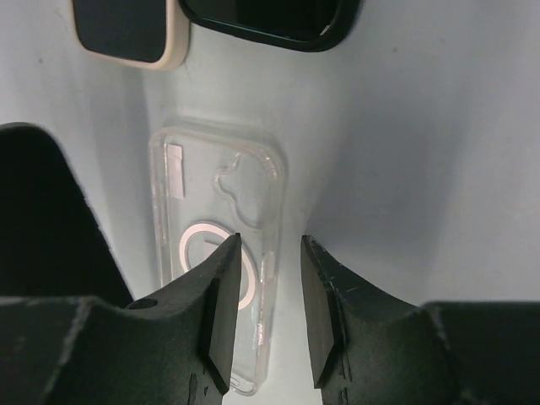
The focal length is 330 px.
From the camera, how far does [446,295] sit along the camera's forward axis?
0.124 m

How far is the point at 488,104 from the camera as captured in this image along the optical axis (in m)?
0.100

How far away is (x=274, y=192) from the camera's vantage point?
0.495 ft

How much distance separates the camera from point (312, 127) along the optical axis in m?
0.132

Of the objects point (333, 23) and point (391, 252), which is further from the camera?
point (391, 252)

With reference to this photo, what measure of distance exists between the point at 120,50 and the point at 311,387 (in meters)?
0.199

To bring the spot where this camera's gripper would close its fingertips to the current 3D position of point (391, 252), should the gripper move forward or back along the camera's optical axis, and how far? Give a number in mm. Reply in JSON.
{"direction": "back", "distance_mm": 19}

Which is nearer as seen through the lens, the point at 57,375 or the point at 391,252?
the point at 57,375

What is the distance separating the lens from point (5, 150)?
115mm

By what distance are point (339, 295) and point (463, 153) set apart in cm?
6.6

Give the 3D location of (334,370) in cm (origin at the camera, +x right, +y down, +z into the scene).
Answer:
(1.3, 3.6, 7.1)

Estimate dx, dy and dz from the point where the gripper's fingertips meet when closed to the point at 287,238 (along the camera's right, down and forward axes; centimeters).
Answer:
(0.8, -0.1, 0.5)

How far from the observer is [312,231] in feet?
0.480

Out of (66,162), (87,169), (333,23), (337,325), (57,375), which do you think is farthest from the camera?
(87,169)

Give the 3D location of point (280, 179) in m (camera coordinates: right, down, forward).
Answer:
(0.003, -0.011, 0.147)

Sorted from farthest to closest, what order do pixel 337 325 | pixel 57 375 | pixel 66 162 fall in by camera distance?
1. pixel 66 162
2. pixel 337 325
3. pixel 57 375

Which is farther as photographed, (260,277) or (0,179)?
(260,277)

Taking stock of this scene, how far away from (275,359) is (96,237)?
114 millimetres

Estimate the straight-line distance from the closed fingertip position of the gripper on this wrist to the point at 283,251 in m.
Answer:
0.012

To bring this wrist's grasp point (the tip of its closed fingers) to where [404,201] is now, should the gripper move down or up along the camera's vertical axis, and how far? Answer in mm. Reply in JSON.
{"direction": "up", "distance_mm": 18}

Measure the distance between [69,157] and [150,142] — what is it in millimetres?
90

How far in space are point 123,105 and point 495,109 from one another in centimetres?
17.9

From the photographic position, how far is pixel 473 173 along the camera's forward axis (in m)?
0.107

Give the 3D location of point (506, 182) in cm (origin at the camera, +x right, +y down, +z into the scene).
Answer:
(7.4, -0.7, 10.3)

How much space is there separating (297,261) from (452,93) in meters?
0.093

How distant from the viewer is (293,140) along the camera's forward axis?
138mm

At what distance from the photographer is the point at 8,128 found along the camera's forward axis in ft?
0.378
